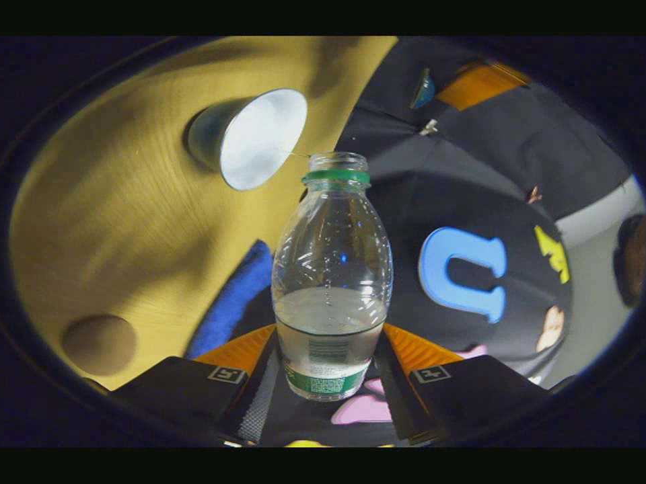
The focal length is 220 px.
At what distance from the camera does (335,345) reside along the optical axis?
0.318ft

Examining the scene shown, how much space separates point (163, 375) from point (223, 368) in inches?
1.13

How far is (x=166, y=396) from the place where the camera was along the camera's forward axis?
0.043 m

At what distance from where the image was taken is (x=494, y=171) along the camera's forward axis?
637 millimetres

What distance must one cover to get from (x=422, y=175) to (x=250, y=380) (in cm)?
74.9

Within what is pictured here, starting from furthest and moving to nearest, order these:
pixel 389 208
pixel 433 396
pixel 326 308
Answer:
pixel 389 208, pixel 326 308, pixel 433 396

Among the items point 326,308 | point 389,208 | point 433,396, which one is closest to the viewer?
point 433,396

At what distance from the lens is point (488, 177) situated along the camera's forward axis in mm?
634

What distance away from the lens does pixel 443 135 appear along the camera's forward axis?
665 millimetres

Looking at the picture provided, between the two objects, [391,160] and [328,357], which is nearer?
[328,357]

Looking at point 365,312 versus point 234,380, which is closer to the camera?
point 234,380

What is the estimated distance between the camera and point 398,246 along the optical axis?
0.611m

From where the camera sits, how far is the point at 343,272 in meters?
0.095

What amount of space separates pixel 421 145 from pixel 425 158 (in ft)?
0.202

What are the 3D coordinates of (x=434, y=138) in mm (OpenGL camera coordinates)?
(407, 449, -667)

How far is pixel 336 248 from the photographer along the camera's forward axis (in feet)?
0.316

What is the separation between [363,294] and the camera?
0.097 metres

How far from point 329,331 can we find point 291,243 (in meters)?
0.050

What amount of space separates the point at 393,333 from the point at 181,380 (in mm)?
117

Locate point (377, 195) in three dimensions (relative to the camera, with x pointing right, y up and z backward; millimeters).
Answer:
(166, 162, -648)

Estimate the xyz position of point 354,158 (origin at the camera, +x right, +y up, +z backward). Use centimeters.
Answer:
(1.6, 4.8, -10.4)

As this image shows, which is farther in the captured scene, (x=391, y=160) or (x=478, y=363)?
(x=391, y=160)

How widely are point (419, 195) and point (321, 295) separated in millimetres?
655
